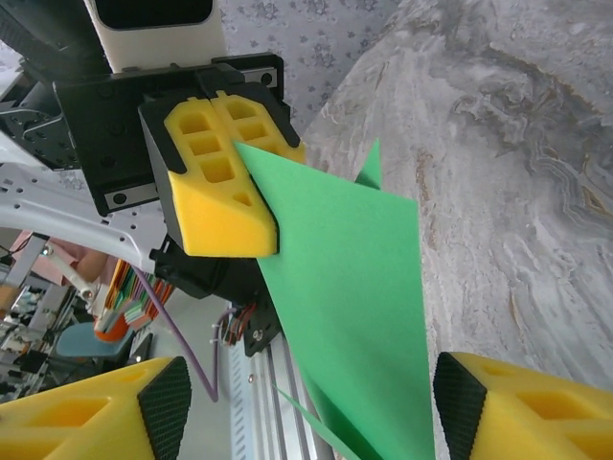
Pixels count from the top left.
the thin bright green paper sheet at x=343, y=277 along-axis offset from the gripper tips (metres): 0.013
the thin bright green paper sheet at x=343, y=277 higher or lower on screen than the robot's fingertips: higher
